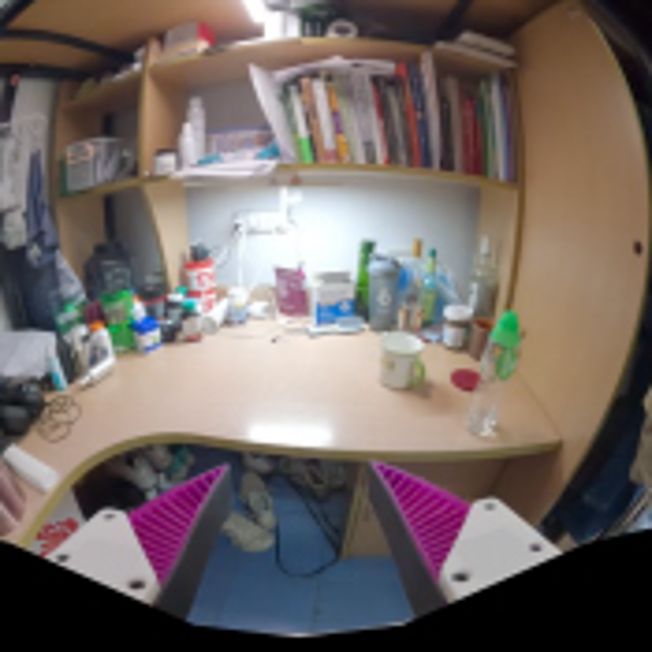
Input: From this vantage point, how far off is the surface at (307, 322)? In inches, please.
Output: ~38.7 inches.
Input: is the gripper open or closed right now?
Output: it's open, with a wide gap between the two fingers.
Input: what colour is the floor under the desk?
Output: blue
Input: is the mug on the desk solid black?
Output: no, it's whitish with a green handle
